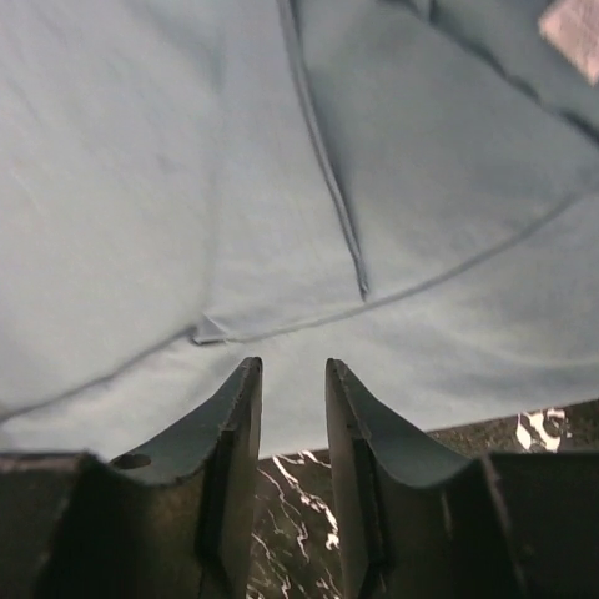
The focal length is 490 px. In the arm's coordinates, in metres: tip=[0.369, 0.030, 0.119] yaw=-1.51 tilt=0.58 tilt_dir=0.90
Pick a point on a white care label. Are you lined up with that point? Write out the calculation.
White care label: pixel (594, 31)
Spot straight below the gripper: (387, 253)
Gap right in the picture ~ 0.064 m
Gap up in the picture ~ 0.090 m
Picture right, in the arm's axes = (cos(yaw), sin(yaw)) = (cos(-1.51), sin(-1.51)) = (0.061, -0.998)
Picture up, in the arm's axes = (-sin(yaw), cos(yaw)) = (0.998, 0.061)
Move = gap right * picture right + gap up * picture up = 0.064 * (0.061, -0.998) + 0.090 * (0.998, 0.061) = (0.094, -0.058) m
New position = tip + move = (0.369, 0.030) + (0.094, -0.058) = (0.463, -0.028) m
Length of the move = sqrt(0.094**2 + (-0.058)**2) = 0.110 m
Lined up (within 0.02 m)? 0.110 >= 0.02, so no
